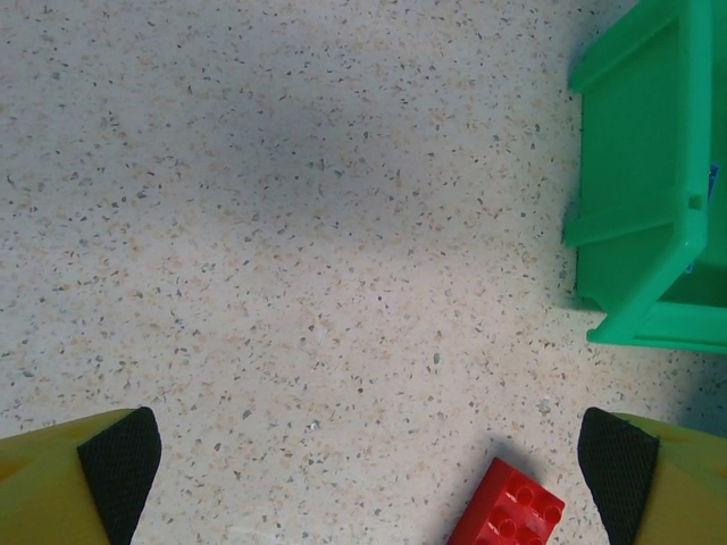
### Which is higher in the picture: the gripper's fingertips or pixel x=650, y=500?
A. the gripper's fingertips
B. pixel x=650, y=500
A. the gripper's fingertips

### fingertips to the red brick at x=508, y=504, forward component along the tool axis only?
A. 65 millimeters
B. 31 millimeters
A. 65 millimeters

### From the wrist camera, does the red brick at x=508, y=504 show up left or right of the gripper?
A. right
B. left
A. right

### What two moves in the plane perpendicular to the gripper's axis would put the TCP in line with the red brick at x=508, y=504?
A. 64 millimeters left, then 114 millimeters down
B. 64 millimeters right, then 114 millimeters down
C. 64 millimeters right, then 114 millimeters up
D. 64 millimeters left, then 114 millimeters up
B. 64 millimeters right, then 114 millimeters down

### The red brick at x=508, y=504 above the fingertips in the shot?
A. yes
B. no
B. no

